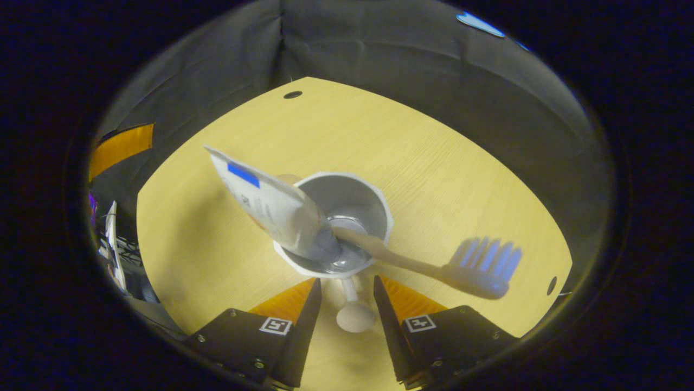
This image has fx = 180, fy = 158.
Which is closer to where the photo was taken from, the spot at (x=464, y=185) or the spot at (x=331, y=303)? spot at (x=331, y=303)
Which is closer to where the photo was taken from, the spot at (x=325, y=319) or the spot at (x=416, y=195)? spot at (x=325, y=319)
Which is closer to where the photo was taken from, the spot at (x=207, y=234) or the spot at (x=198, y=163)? spot at (x=207, y=234)
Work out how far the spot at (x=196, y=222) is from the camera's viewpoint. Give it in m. 0.219
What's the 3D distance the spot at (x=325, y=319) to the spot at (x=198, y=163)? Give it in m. 0.418
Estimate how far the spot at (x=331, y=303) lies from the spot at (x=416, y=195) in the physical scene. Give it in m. 0.169
